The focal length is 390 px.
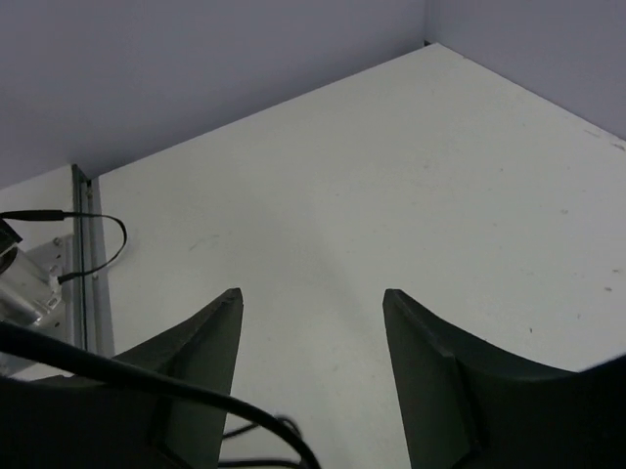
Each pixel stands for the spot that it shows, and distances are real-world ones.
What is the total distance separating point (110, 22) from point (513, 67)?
2.082 feet

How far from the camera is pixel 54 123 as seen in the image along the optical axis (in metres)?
0.620

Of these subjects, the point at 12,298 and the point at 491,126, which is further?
the point at 491,126

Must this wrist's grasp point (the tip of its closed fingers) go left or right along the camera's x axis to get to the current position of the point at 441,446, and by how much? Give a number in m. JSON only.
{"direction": "right", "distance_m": 0.030}

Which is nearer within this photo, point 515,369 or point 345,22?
point 515,369

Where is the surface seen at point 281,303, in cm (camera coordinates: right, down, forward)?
(-4.1, 7.4, 43.3)

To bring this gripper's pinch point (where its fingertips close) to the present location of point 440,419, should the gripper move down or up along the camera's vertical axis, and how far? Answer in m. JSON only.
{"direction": "down", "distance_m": 0.018}

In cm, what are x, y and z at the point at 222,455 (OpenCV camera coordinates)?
(-8.5, 19.5, 33.9)

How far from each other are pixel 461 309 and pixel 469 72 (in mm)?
481

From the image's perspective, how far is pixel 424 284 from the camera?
42.0 centimetres

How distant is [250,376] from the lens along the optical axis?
1.255 feet

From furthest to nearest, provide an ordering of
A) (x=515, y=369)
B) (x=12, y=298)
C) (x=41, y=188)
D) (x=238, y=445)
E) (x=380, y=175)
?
1. (x=41, y=188)
2. (x=380, y=175)
3. (x=12, y=298)
4. (x=238, y=445)
5. (x=515, y=369)

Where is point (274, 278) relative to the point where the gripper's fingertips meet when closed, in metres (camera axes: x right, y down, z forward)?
(-0.049, 0.026, 0.308)

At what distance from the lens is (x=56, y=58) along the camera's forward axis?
1.852 ft

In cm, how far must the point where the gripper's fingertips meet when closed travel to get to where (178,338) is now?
6.2

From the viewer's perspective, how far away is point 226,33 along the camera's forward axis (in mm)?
638

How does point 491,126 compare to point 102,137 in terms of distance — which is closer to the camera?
point 491,126

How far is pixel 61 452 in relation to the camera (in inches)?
1.97

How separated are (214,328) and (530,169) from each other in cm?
51.6

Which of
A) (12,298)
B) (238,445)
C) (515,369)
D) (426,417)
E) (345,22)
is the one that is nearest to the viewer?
(515,369)

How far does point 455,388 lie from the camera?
3.04 inches

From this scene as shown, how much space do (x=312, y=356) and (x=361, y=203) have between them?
0.714ft

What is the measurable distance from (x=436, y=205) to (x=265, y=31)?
0.435 meters

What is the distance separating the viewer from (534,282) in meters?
0.400

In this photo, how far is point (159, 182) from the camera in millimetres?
617

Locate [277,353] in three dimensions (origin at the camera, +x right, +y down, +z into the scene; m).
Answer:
(-0.042, 0.119, 0.395)

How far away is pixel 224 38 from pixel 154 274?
414mm
